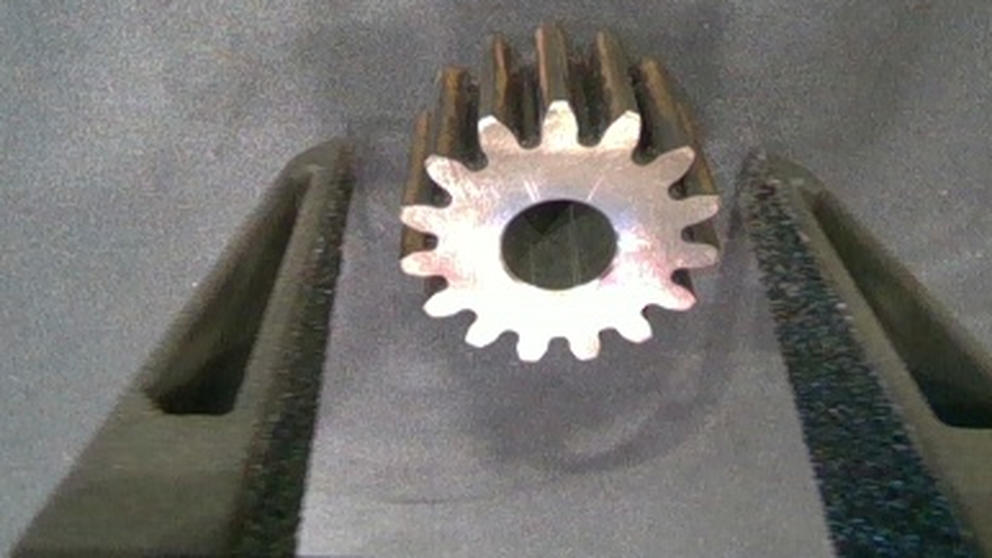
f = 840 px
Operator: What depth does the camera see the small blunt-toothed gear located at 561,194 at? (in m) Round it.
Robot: Roughly 0.10 m.
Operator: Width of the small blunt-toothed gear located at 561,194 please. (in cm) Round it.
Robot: Roughly 4 cm.
